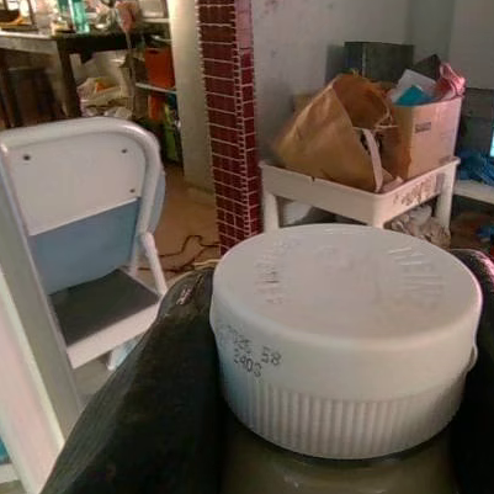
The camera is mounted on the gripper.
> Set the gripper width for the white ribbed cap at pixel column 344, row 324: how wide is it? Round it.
3 cm
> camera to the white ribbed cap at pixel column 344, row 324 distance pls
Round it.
6 cm
